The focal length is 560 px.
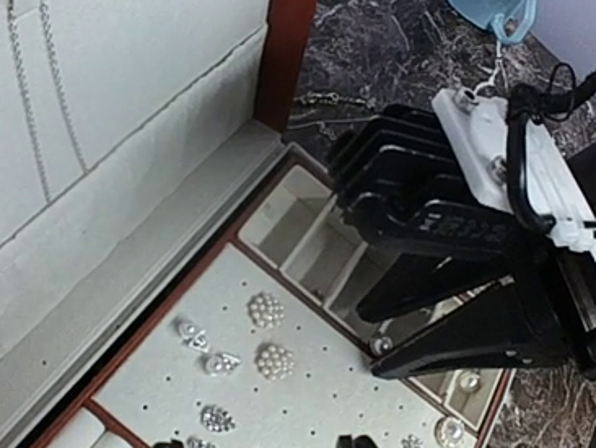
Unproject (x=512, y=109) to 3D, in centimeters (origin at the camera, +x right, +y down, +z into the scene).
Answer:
(5.5, -2.8, 13.4)

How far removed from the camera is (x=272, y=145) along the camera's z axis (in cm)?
26.9

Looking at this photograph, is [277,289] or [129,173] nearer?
[129,173]

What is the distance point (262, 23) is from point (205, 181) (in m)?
0.073

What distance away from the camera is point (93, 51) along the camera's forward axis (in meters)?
0.137

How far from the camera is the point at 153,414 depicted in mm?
188

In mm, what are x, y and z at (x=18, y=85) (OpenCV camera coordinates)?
(-66, -32, 118)

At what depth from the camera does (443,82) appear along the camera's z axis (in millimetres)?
462

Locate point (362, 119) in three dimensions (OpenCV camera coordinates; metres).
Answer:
(0.046, -0.074, 0.393)

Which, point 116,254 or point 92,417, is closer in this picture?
point 92,417

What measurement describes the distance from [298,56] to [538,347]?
156mm

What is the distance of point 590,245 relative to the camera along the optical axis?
132mm

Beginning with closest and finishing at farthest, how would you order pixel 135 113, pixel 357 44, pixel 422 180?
pixel 422 180, pixel 135 113, pixel 357 44

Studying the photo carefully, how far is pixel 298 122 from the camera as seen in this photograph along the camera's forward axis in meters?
0.366

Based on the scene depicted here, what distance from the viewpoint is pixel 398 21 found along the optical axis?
476 millimetres

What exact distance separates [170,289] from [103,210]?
0.047 meters

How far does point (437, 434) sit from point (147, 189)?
6.40 inches

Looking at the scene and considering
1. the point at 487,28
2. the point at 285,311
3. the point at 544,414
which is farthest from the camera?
the point at 487,28

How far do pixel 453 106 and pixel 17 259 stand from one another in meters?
0.131

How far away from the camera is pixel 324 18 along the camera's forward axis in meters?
0.433

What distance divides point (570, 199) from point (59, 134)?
0.466 feet

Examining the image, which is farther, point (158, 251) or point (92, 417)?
point (158, 251)

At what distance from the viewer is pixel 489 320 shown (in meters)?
0.185
